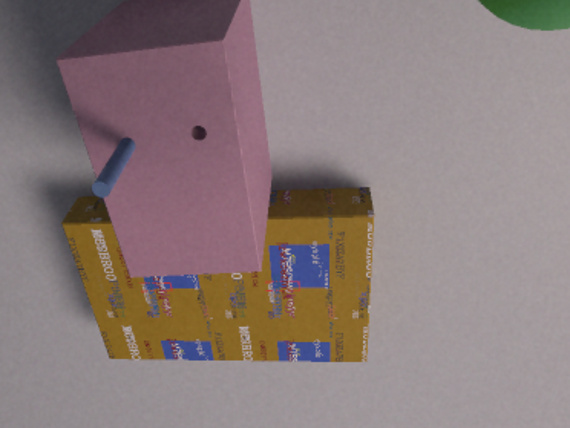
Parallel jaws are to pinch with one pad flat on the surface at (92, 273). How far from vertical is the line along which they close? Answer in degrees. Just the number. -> 0
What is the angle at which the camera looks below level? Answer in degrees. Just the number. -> 56
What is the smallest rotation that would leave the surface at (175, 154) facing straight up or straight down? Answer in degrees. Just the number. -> 0
